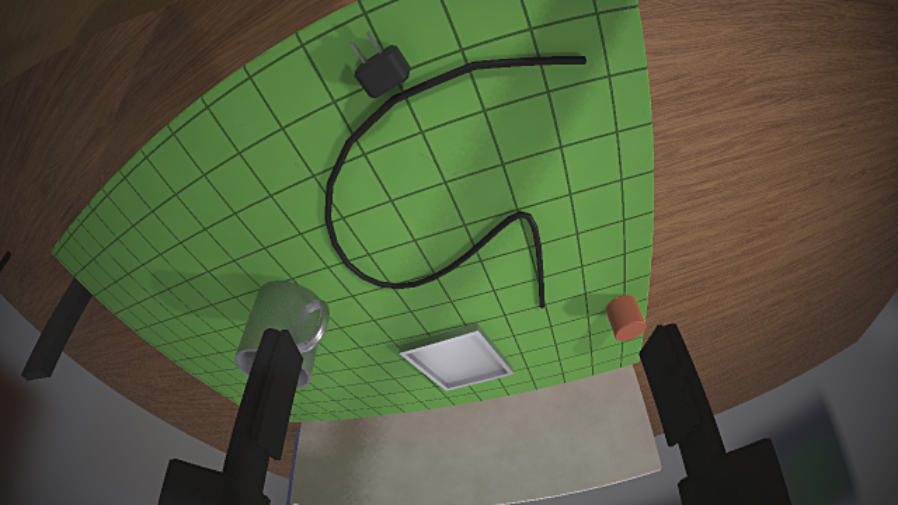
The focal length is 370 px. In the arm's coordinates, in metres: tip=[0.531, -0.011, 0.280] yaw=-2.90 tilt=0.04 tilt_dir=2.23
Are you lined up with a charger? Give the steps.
Charger: pixel (380, 69)
Where the gripper would land: (453, 94)
Gap right in the picture ~ -0.047 m
Gap up in the picture ~ 0.027 m
Picture right, in the arm's axes = (cos(yaw), sin(yaw)) = (cos(-2.90), sin(-2.90)) = (-0.971, -0.239)
Picture up, in the arm's axes = (-sin(yaw), cos(yaw)) = (0.239, -0.971)
Move = gap right * picture right + gap up * picture up = -0.047 * (-0.971, -0.239) + 0.027 * (0.239, -0.971) = (0.052, -0.015) m
New position = tip + move = (0.531, -0.011) + (0.052, -0.015) = (0.583, -0.026) m
Length of the move = sqrt(0.052**2 + (-0.015)**2) = 0.054 m
Lined up (within 0.02 m)? 0.054 >= 0.02, so no
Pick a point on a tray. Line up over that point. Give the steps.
Tray: pixel (458, 358)
Where the gripper would land: (453, 94)
Gap right in the picture ~ 0.011 m
Gap up in the picture ~ -0.360 m
Picture right, in the arm's axes = (cos(yaw), sin(yaw)) = (cos(-2.90), sin(-2.90)) = (-0.971, -0.239)
Picture up, in the arm's axes = (-sin(yaw), cos(yaw)) = (0.239, -0.971)
Move = gap right * picture right + gap up * picture up = 0.011 * (-0.971, -0.239) + (-0.360) * (0.239, -0.971) = (-0.097, 0.347) m
New position = tip + move = (0.531, -0.011) + (-0.097, 0.347) = (0.434, 0.336) m
Length of the move = sqrt((-0.097)**2 + 0.347**2) = 0.360 m
Lined up already (within 0.02 m)? 0.360 >= 0.02, so no
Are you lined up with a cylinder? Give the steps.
Cylinder: pixel (625, 317)
Where the gripper would land: (453, 94)
Gap right in the picture ~ 0.204 m
Gap up in the picture ~ -0.238 m
Picture right, in the arm's axes = (cos(yaw), sin(yaw)) = (cos(-2.90), sin(-2.90)) = (-0.971, -0.239)
Picture up, in the arm's axes = (-sin(yaw), cos(yaw)) = (0.239, -0.971)
Move = gap right * picture right + gap up * picture up = 0.204 * (-0.971, -0.239) + (-0.238) * (0.239, -0.971) = (-0.255, 0.182) m
New position = tip + move = (0.531, -0.011) + (-0.255, 0.182) = (0.276, 0.171) m
Length of the move = sqrt((-0.255)**2 + 0.182**2) = 0.313 m
Lined up (within 0.02 m)? 0.313 >= 0.02, so no
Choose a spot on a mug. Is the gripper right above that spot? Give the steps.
Mug: pixel (285, 313)
Where the gripper would land: (453, 94)
Gap right in the picture ~ -0.173 m
Gap up in the picture ~ -0.202 m
Picture right, in the arm's axes = (cos(yaw), sin(yaw)) = (cos(-2.90), sin(-2.90)) = (-0.971, -0.239)
Picture up, in the arm's axes = (-sin(yaw), cos(yaw)) = (0.239, -0.971)
Move = gap right * picture right + gap up * picture up = -0.173 * (-0.971, -0.239) + (-0.202) * (0.239, -0.971) = (0.120, 0.237) m
New position = tip + move = (0.531, -0.011) + (0.120, 0.237) = (0.651, 0.226) m
Length of the move = sqrt(0.120**2 + 0.237**2) = 0.266 m
Lined up (within 0.02 m)? 0.266 >= 0.02, so no
